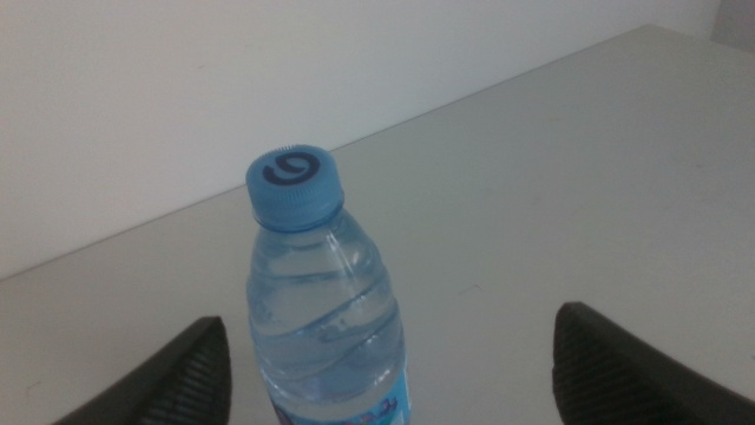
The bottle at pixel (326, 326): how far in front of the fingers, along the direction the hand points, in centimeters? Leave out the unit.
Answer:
8.6
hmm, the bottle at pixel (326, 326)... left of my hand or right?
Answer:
left
